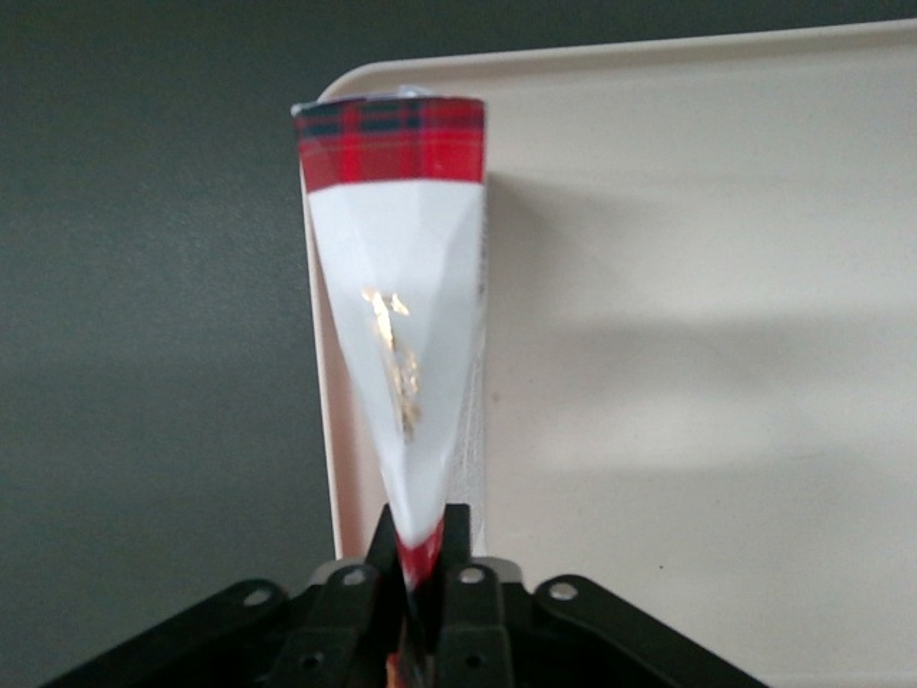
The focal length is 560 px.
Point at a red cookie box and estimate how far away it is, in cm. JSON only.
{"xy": [403, 330], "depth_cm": 11.5}
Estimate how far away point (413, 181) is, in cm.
11.4
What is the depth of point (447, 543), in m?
0.133
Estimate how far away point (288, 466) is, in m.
0.235
